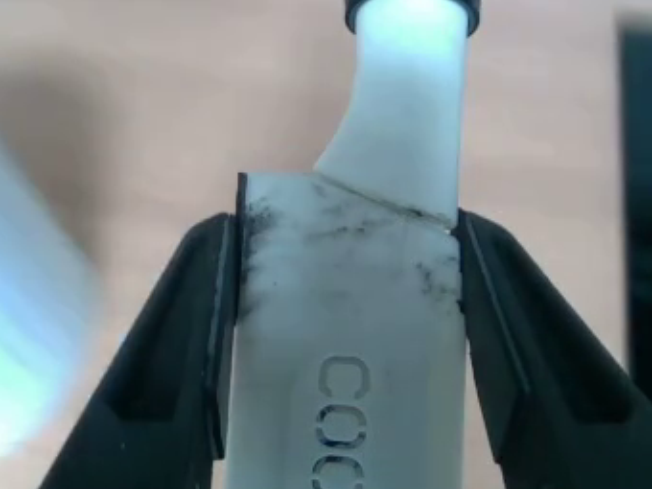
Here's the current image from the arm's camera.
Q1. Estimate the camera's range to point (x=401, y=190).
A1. 13.0 centimetres

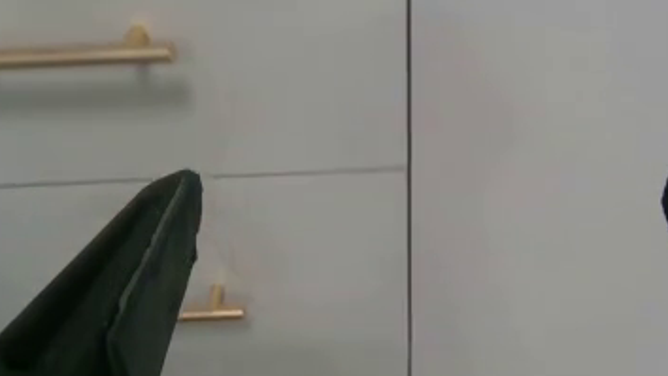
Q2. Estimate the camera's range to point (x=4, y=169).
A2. 43.1 centimetres

